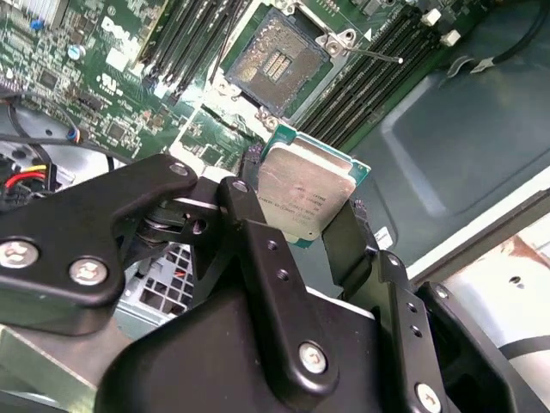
Is the cpu at x=308, y=184 in excess of 300 mm from the lens? (yes/no) Answer: No.
Is the green board at x=113, y=86 in excess of 340 mm from the lens? (yes/no) Answer: No.
Is the spot at pixel x=530, y=301 in excess of 100 mm from the lens? (yes/no) Answer: Yes.
Is the spot at pixel x=33, y=184 in excess of 100 mm from the lens? (yes/no) Answer: Yes.
Is the spot at pixel x=49, y=58 in excess of 500 mm from the lens? (yes/no) Answer: No.
Is the spot at pixel x=497, y=215 in excess of 58 mm from the lens? (yes/no) Answer: Yes.
Give me the range from the camera to the spot at pixel x=35, y=23. [mm] A rough figure will do. Answer: 231 mm.
If you stretched a string from the cpu at x=308, y=184 straight to the green board at x=113, y=86, how long would it be in mm? A rough figure will do. Answer: 195 mm.
